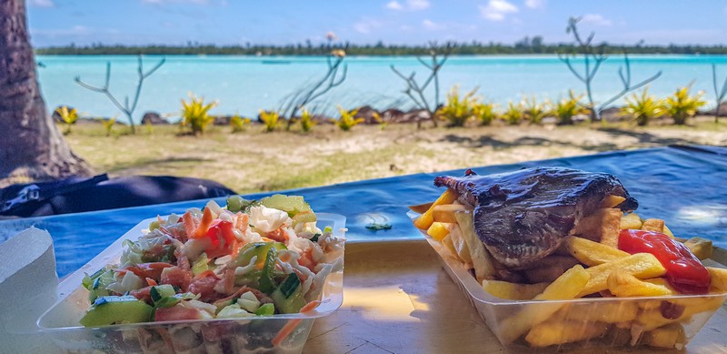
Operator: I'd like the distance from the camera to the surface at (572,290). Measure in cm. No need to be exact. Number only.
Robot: 49
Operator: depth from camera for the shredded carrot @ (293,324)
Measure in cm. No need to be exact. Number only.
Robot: 48
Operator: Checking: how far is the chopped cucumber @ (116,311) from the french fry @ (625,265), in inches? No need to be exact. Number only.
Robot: 12
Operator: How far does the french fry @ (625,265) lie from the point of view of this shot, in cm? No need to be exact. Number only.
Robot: 51
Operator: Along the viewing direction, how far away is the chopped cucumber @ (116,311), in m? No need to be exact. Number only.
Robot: 0.47
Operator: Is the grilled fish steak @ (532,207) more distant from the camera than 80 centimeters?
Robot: no
